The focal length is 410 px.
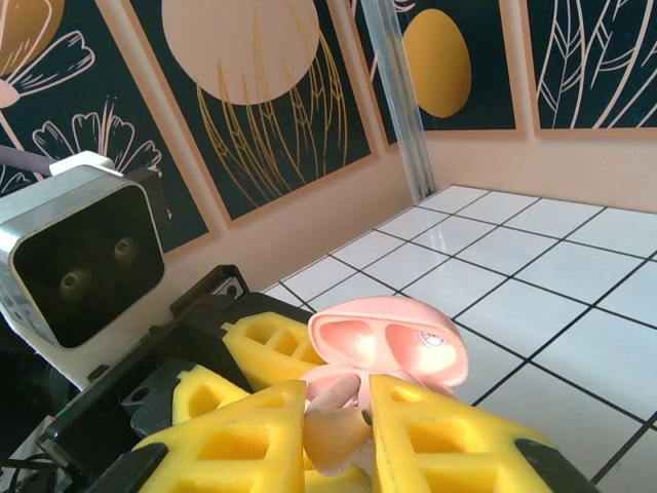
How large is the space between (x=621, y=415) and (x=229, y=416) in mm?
348

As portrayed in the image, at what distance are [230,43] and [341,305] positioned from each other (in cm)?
65.1

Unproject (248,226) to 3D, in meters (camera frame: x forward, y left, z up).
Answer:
(0.726, 0.142, 0.043)

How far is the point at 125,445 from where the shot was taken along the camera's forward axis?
0.132m

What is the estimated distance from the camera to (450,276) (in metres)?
0.542

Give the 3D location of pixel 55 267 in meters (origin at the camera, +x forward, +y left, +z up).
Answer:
(0.105, 0.071, -0.004)

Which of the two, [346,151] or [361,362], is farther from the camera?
[346,151]

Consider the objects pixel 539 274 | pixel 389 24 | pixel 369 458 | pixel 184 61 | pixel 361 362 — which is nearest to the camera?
pixel 369 458

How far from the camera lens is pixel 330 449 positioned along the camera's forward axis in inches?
3.31

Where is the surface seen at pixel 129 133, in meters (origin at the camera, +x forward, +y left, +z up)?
(0.608, 0.299, 0.178)

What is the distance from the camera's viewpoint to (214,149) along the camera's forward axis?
0.671 m

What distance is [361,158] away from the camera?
31.63 inches

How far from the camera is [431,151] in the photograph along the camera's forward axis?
824mm

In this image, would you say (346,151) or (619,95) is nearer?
(619,95)

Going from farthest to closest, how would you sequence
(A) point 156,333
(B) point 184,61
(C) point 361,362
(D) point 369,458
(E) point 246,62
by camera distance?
(E) point 246,62
(B) point 184,61
(A) point 156,333
(C) point 361,362
(D) point 369,458

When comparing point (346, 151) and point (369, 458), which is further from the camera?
point (346, 151)

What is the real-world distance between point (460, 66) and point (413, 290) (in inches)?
15.33

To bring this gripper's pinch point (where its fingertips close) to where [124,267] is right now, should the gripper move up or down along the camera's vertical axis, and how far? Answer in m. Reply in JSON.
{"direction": "up", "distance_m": 0.029}

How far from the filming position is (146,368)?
0.460 feet

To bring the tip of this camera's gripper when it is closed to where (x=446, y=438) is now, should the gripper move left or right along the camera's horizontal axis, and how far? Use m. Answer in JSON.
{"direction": "right", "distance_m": 0.019}

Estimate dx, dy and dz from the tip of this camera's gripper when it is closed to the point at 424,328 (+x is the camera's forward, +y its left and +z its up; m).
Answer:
(0.010, -0.022, 0.015)

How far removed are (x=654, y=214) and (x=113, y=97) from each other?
0.755m

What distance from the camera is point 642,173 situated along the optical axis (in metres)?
0.502

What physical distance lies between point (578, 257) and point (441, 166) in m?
0.384

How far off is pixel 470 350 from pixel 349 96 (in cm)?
53.5

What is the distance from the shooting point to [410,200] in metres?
0.881

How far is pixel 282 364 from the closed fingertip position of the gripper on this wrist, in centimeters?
4.4
